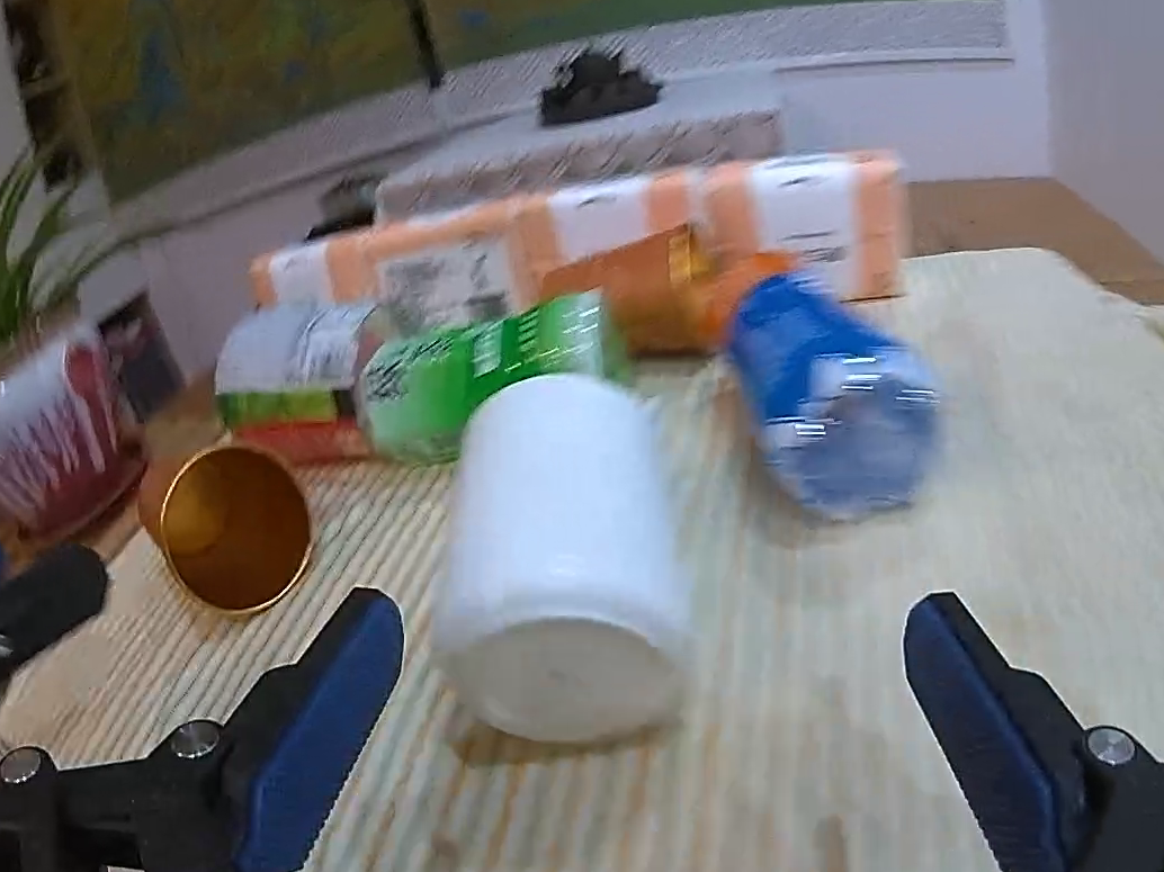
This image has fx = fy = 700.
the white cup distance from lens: 15.9 cm
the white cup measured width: 6.1 cm
